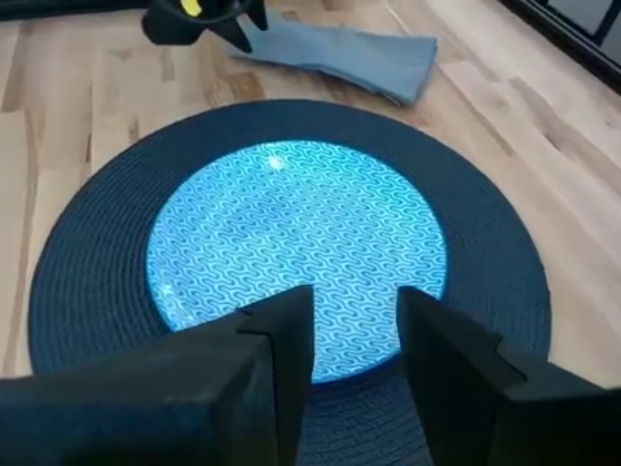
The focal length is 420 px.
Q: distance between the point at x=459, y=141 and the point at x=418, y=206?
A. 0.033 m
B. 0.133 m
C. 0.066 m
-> B.
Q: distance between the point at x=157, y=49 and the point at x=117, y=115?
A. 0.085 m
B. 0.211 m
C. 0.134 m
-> C.
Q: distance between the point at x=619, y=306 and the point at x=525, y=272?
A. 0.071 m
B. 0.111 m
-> A.
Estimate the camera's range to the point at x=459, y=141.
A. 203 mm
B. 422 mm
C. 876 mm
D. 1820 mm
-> B.
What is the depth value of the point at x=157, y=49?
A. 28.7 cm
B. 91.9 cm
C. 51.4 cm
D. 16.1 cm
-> C.
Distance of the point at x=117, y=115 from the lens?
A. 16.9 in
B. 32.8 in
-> A.
